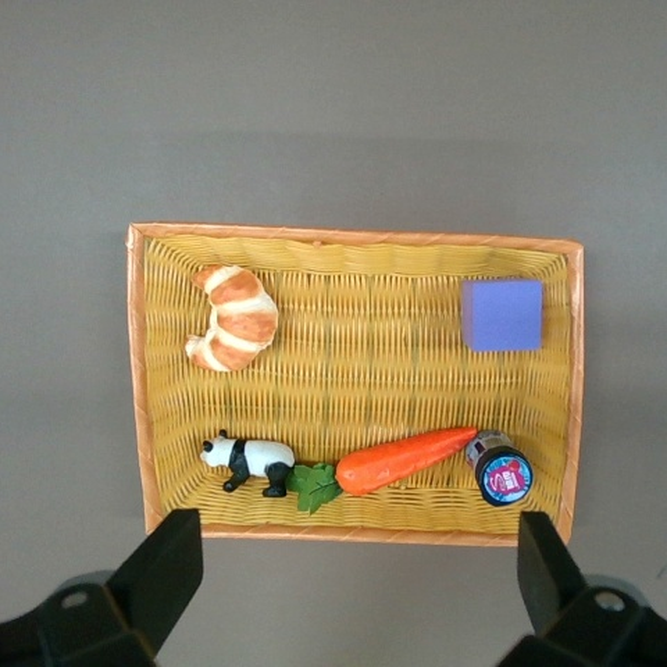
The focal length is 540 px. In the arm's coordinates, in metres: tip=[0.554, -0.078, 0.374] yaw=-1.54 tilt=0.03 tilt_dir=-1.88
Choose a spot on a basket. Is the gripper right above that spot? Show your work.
Basket: at (368, 364)
Spot straight below the gripper: (374, 366)
Error right in the image ≈ -0.005 m
Error up in the image ≈ 0.002 m
Image right, in the arm's axes = (cos(yaw), sin(yaw)) = (cos(-1.54), sin(-1.54)) = (0.031, -1.000)
Image up, in the arm's axes = (-sin(yaw), cos(yaw)) = (1.000, 0.031)
Move = error right · image right + error up · image up = -0.005 · (0.031, -1.000) + 0.002 · (1.000, 0.031) = (0.002, 0.005) m
Target = tip + move = (0.554, -0.078) + (0.002, 0.005) = (0.556, -0.073) m
Distance to move = √(0.002² + 0.005²) = 0.005 m
Lined up (within 0.02 m)? 0.005 < 0.02, so yes
